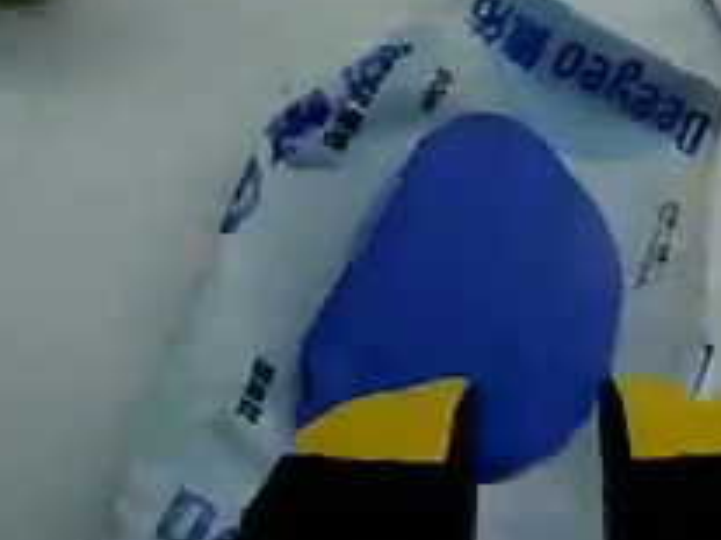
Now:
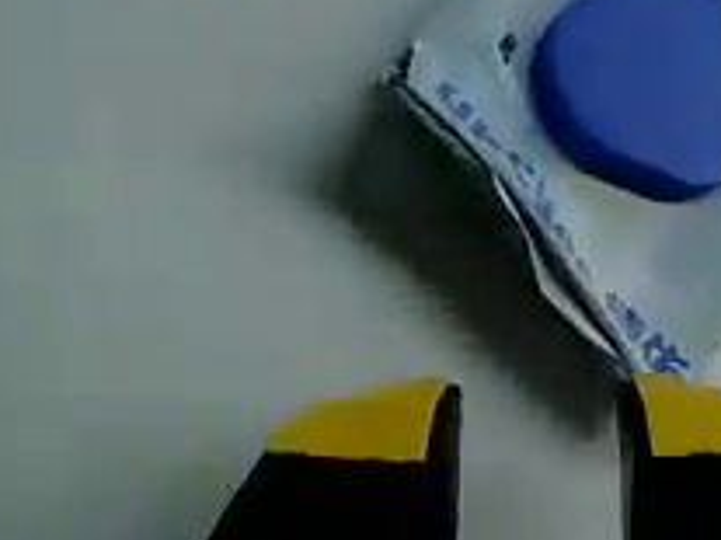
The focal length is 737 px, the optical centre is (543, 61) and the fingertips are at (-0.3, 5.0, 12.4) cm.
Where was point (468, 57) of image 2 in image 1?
[203, 445]
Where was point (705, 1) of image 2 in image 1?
[531, 169]
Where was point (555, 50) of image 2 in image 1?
[332, 344]
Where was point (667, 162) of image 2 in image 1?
[502, 428]
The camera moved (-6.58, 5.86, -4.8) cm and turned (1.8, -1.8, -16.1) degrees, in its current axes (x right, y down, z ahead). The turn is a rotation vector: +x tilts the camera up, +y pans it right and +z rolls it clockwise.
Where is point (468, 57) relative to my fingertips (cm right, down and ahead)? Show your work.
Same point in image 1: (203, 445)
Lens distortion: too large to triangulate
Estimated depth: about 16.5 cm
Right of the camera = (x - centre x) * depth / focal length = (468 - 543) * 16.5 / 737 = -1.7 cm
Down from the camera = (y - centre y) * depth / focal length = (57 - 61) * 16.5 / 737 = -0.1 cm
From the fingertips = (right, down, depth) - fingertips = (-1.7, -0.1, 16.5) - (-0.3, 5.0, 12.4) = (-1.4, -5.1, 4.1) cm
Between the fingers? no
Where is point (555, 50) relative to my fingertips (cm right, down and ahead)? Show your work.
Same point in image 1: (332, 344)
Lens distortion: too large to triangulate
Estimated depth: about 19.3 cm
Right of the camera = (x - centre x) * depth / focal length = (555 - 543) * 19.3 / 737 = 0.3 cm
Down from the camera = (y - centre y) * depth / focal length = (50 - 61) * 19.3 / 737 = -0.3 cm
From the fingertips = (right, down, depth) - fingertips = (0.3, -0.3, 19.3) - (-0.3, 5.0, 12.4) = (0.6, -5.3, 6.9) cm
Between the fingers? no
